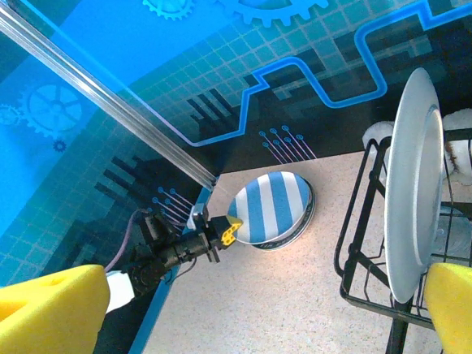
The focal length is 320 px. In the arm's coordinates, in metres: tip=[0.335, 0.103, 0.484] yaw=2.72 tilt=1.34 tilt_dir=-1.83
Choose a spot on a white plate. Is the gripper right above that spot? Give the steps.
White plate: at (412, 200)
Spot straight below the gripper: below the picture
Offset right in the picture ~ 0.037 m
Offset up in the picture ~ 0.102 m
Picture right, in the arm's axes = (cos(yaw), sin(yaw)) = (cos(2.72), sin(2.72)) = (-0.912, 0.409)
Picture up, in the arm's axes = (-sin(yaw), cos(yaw)) = (-0.409, -0.912)
Move = offset right * picture right + offset up * picture up = 0.037 * (-0.912, 0.409) + 0.102 * (-0.409, -0.912) = (-0.075, -0.078) m
Goal = tip + move = (0.335, 0.103) + (-0.075, -0.078) = (0.260, 0.025) m
Length of the move = sqrt((-0.075)**2 + (-0.078)**2) = 0.108 m
Lined up (within 0.02 m)? 0.108 >= 0.02, so no
